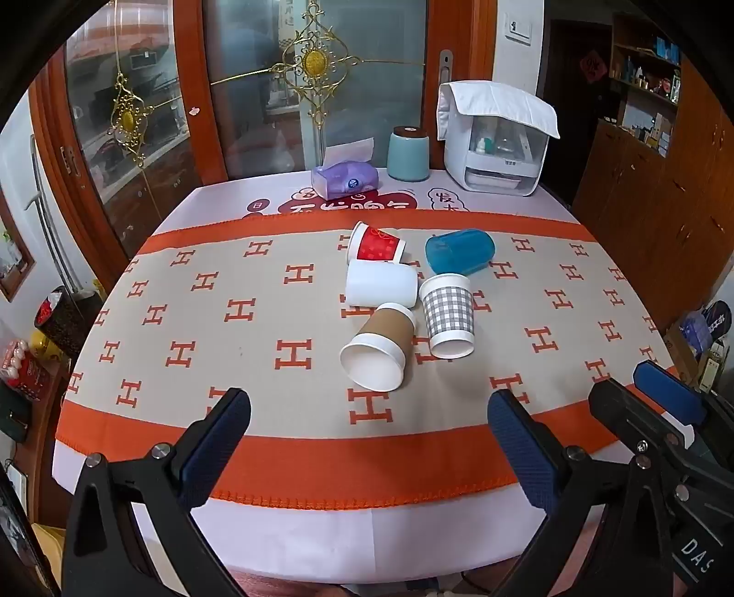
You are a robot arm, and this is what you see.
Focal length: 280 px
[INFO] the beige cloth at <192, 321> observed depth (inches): 14.9
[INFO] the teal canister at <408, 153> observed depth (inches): 24.5
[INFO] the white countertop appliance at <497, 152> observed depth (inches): 22.4
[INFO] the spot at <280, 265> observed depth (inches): 18.0
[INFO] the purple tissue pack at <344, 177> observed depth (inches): 23.1
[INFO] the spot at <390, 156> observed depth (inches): 25.9
